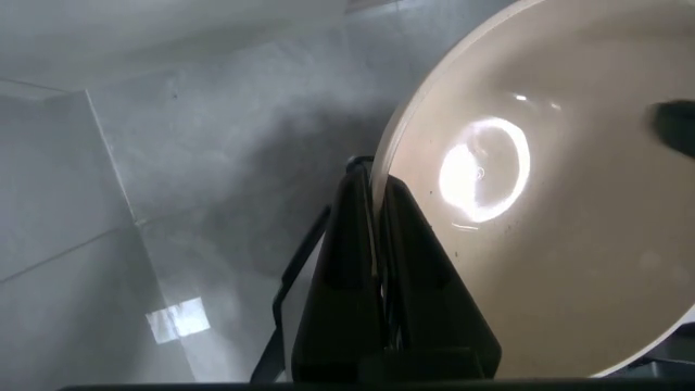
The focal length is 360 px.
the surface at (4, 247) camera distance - 16.6 inches
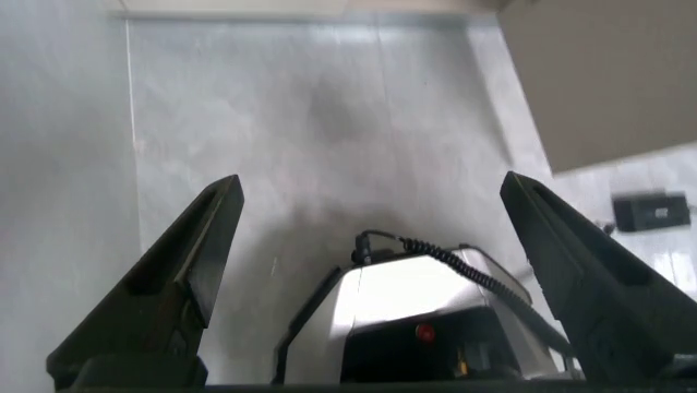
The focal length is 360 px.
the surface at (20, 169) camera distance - 16.9 inches
